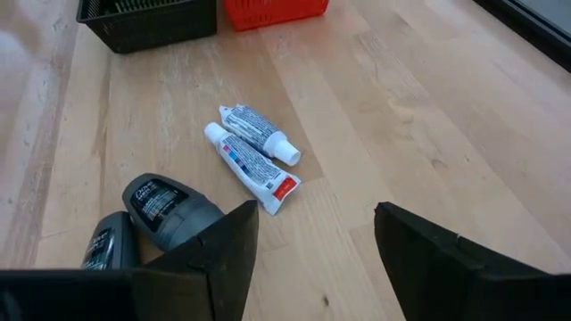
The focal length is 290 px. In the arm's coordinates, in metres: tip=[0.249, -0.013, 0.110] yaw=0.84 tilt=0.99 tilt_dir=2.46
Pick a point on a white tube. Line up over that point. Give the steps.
White tube: at (266, 179)
Going straight down, the gripper lands at: (315, 285)
Error right in the picture ≈ -0.034 m
Error up in the picture ≈ 0.077 m
Picture right, in the arm's axes = (cos(yaw), sin(yaw)) = (cos(0.84), sin(0.84)) = (0.667, 0.745)
Picture up, in the arm's axes = (-sin(yaw), cos(yaw)) = (-0.745, 0.667)
Move = error right × picture right + error up × picture up = -0.034 × (0.667, 0.745) + 0.077 × (-0.745, 0.667) = (-0.080, 0.026) m
New position = tip + move = (0.249, -0.013) + (-0.080, 0.026) = (0.169, 0.013) m
Length of the move = √((-0.080)² + 0.026²) = 0.084 m
Lined up before moving (within 0.02 m)? 0.084 ≥ 0.02, so no
